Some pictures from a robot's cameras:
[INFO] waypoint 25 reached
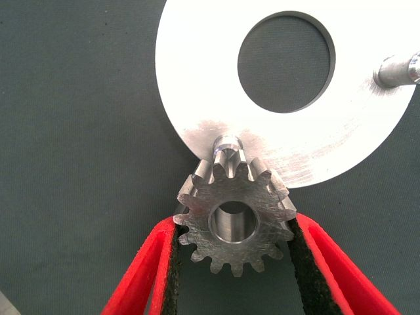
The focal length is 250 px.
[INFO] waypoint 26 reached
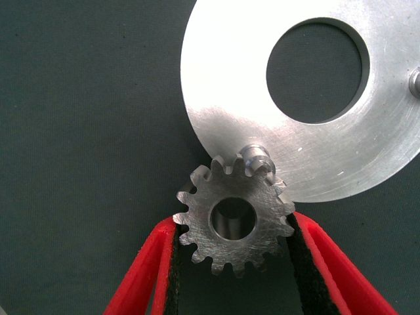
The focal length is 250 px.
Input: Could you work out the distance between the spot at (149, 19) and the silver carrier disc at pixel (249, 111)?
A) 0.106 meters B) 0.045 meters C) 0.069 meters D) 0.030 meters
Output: C
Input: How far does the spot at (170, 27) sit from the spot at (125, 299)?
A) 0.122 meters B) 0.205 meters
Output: A
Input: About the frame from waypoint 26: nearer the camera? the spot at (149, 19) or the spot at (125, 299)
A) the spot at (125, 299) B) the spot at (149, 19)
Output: A
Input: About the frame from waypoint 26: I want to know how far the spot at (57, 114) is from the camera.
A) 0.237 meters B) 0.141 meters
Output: B
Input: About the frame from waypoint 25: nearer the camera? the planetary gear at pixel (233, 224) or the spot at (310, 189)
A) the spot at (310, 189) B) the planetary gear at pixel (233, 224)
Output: B
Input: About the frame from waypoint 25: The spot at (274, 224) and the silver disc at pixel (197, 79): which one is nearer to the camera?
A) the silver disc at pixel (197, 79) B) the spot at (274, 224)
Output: B
